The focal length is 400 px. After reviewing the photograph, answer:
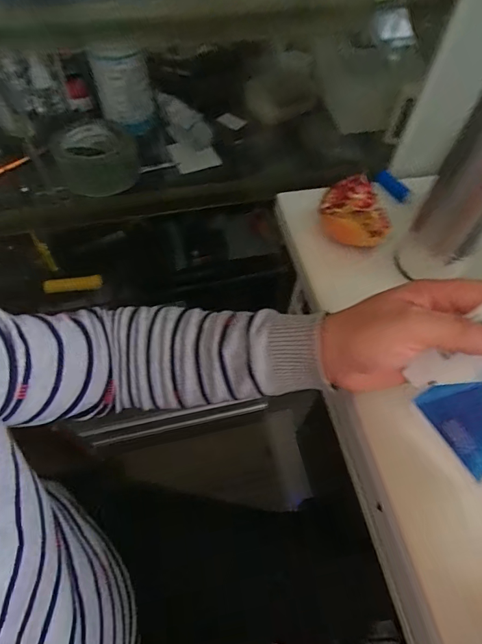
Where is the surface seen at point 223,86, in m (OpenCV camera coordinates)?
(-0.031, -0.405, 0.684)

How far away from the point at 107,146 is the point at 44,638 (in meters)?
0.52

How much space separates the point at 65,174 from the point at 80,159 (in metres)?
0.03

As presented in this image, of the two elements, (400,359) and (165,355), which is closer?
(400,359)

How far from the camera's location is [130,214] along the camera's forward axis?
1.721 ft

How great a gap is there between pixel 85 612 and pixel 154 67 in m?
0.72

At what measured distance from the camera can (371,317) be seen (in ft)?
0.87

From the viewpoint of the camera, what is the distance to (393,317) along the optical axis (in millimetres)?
258

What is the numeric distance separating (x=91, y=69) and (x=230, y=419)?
2.652 feet

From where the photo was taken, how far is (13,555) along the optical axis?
23.9cm

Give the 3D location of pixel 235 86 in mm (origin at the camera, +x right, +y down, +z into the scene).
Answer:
(-10, -405, 686)

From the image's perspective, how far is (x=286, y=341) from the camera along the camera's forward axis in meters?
0.29

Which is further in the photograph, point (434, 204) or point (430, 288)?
point (434, 204)

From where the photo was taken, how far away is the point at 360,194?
36.3 centimetres

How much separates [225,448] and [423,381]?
0.88 meters

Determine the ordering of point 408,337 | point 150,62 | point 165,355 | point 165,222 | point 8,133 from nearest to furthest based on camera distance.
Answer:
point 408,337
point 165,355
point 8,133
point 150,62
point 165,222

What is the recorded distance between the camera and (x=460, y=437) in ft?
0.92

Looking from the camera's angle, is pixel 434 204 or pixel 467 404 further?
pixel 434 204

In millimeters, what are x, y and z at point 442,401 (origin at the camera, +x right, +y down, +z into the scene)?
(144, 57, 284)

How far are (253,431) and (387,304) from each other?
0.88 meters

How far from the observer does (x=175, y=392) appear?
14.00 inches

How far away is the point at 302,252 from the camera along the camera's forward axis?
0.41m

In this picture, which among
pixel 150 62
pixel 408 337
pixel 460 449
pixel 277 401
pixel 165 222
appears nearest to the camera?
pixel 408 337
